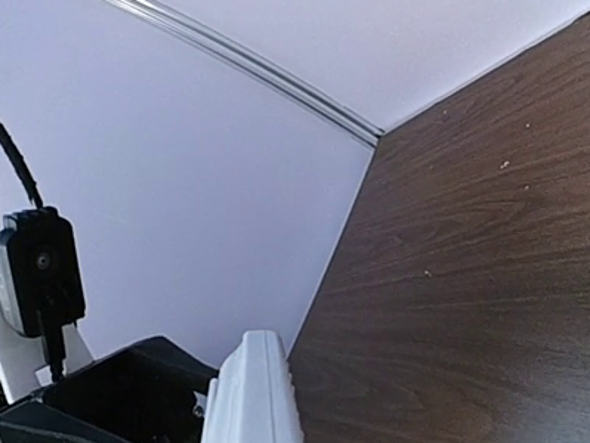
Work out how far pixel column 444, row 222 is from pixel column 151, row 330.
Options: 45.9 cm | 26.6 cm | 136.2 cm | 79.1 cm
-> 45.9 cm
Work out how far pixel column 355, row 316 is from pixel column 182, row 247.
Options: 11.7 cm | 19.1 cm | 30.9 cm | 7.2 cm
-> 30.9 cm
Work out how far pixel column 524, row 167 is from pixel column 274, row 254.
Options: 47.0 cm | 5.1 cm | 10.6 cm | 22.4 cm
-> 47.0 cm
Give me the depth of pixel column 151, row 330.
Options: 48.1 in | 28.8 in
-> 28.8 in
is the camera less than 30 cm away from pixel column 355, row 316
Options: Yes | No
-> No
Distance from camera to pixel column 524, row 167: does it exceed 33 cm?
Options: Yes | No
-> Yes
